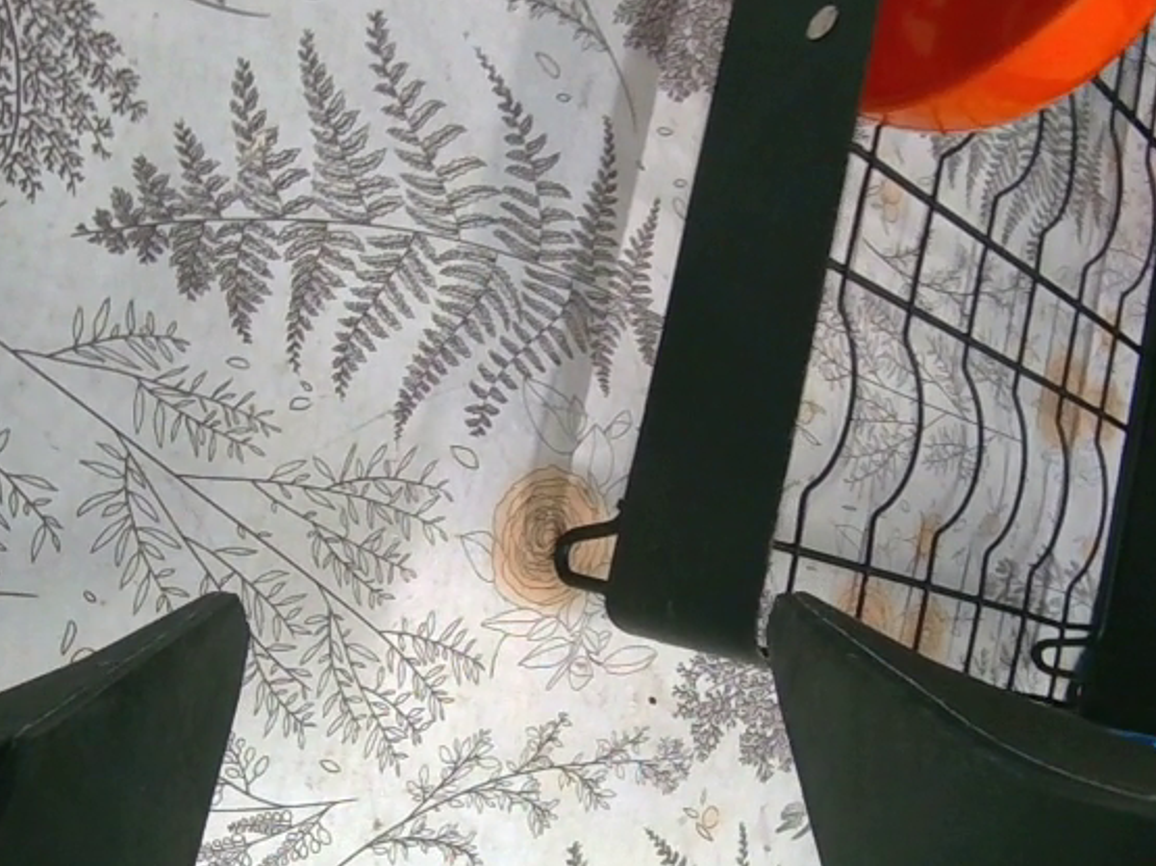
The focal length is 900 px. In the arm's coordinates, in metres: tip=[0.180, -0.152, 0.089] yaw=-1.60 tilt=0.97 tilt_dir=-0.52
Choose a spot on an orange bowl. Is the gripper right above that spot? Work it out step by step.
Orange bowl: at (990, 46)
Going straight down, the gripper lands at: (327, 549)
Gap right in the picture: about 0.139 m
Gap up in the picture: about 0.124 m
Picture right, in the arm's axes = (cos(yaw), sin(yaw)) = (cos(-1.60), sin(-1.60)) = (-0.029, -1.000)
Picture up, in the arm's axes = (-sin(yaw), cos(yaw)) = (1.000, -0.029)
Move = gap right * picture right + gap up * picture up = 0.139 * (-0.029, -1.000) + 0.124 * (1.000, -0.029) = (0.120, -0.143) m
Goal = tip + move = (0.180, -0.152) + (0.120, -0.143) = (0.300, -0.295) m
Distance to move = sqrt(0.120^2 + (-0.143)^2) = 0.187 m
Lined up (within 0.02 m)? 0.187 >= 0.02, so no
